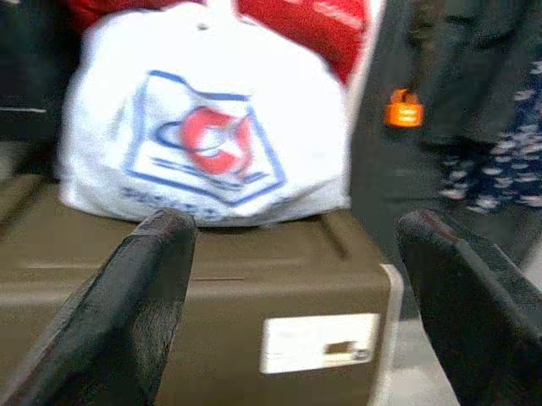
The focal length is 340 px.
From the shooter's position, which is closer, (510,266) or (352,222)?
(510,266)

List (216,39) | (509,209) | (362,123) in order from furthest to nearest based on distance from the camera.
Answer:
(509,209) → (362,123) → (216,39)

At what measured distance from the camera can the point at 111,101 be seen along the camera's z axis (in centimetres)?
31.4

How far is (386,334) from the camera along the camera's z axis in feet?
1.100

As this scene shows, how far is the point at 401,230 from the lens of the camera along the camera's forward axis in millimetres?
103

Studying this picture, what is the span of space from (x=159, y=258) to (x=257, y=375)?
27.5 cm

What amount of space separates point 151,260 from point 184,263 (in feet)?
0.077

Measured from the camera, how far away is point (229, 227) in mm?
393

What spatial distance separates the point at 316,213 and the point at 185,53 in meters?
0.229

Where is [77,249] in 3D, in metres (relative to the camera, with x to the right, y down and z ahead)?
(-0.180, 0.045, 0.324)

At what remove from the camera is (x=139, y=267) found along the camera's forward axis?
0.067 metres

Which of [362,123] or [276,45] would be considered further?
[362,123]

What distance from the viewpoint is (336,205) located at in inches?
16.22

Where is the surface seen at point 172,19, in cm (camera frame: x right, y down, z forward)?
(-10.3, -19.4, 36.4)

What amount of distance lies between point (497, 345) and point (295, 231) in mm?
346

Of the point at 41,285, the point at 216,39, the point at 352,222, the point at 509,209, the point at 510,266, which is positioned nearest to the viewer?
the point at 510,266

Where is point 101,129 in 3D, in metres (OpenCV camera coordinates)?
(-0.154, -0.066, 0.314)

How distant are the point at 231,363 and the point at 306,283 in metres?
0.095

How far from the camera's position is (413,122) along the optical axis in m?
0.770

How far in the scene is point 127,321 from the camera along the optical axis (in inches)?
2.36

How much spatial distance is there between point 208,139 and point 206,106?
30 mm

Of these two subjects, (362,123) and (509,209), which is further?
(509,209)

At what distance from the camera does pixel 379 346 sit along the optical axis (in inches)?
13.19
